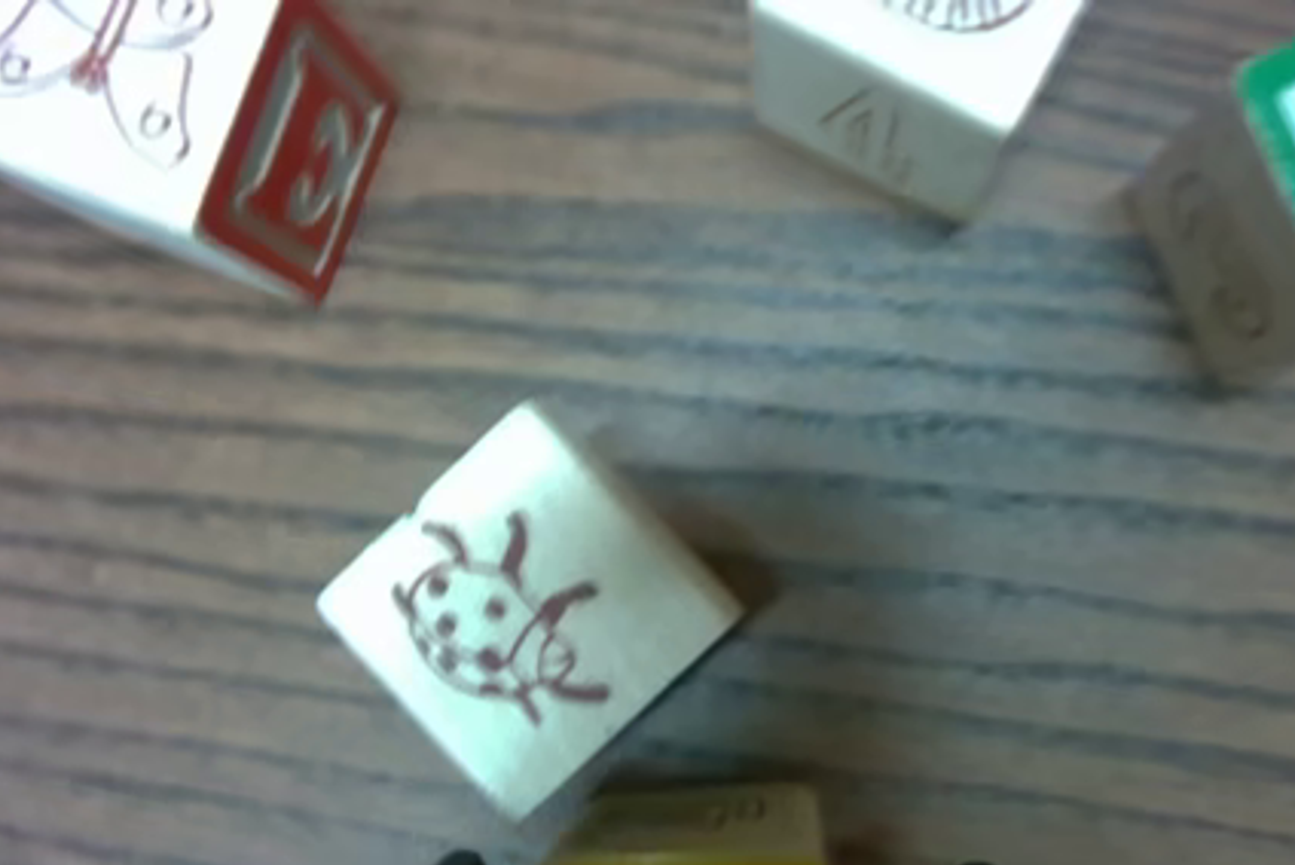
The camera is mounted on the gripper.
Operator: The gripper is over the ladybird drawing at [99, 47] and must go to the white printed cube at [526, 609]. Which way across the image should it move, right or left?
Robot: right
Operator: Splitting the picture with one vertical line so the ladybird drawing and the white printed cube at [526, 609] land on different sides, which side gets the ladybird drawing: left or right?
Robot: left
